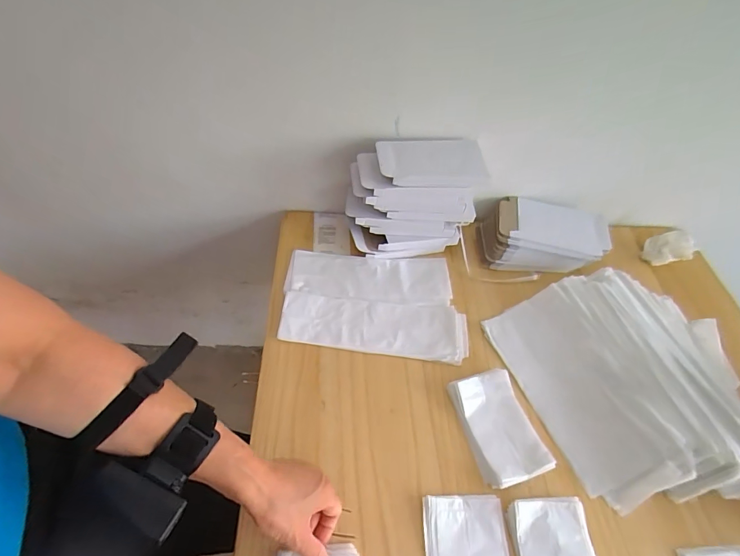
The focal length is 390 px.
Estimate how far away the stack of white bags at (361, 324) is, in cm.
56.6
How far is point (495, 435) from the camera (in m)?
0.478
